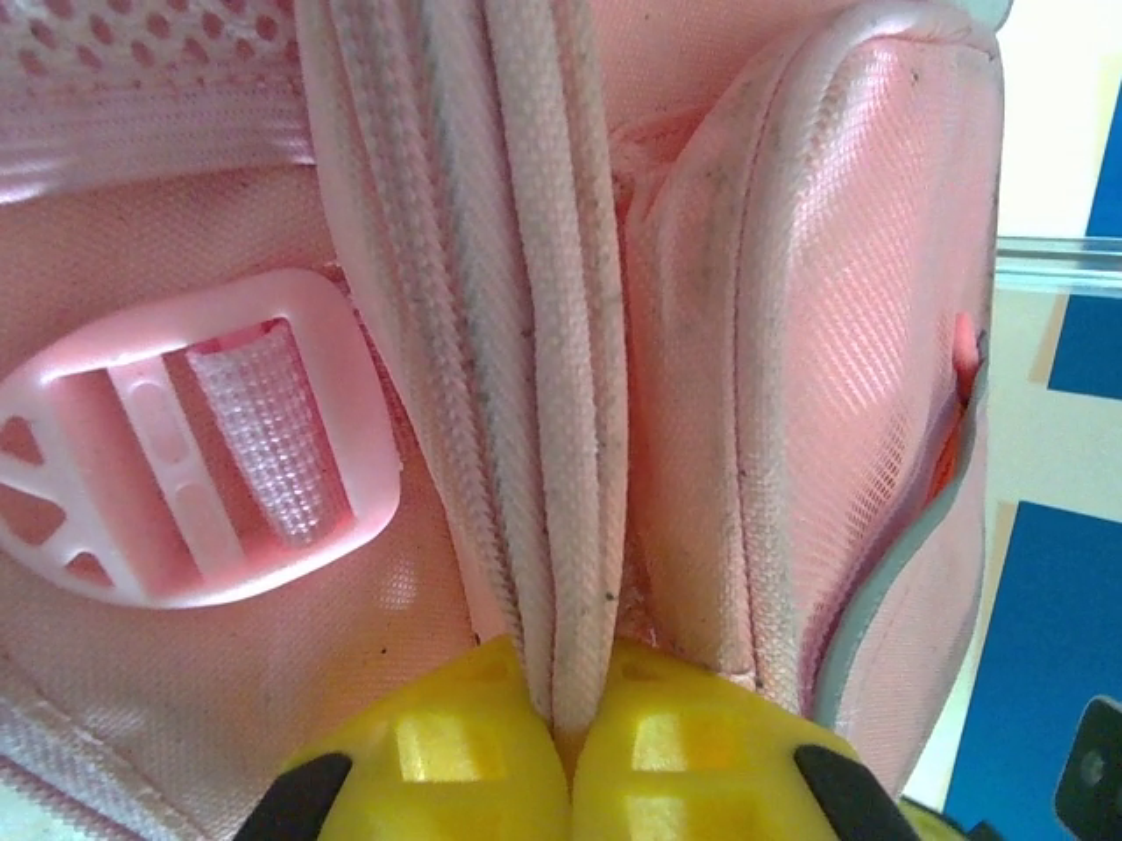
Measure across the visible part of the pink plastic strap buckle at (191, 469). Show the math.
Actual span ~ 3.6 cm
Endpoints: (149, 305), (226, 602)
Apparent span = sqrt((226 - 149)**2 + (602 - 305)**2) = 307 px
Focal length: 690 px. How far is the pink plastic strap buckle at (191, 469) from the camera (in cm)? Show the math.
Depth = focal length * actual span / apparent span = 690 * 3.6 / 307 = 8.1 cm
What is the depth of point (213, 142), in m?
0.08
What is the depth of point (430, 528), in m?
0.10
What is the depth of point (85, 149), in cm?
7.0
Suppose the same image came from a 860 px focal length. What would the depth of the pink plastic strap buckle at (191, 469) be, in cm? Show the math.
Depth = focal length * actual span / apparent span = 860 * 3.6 / 307 = 10.1 cm
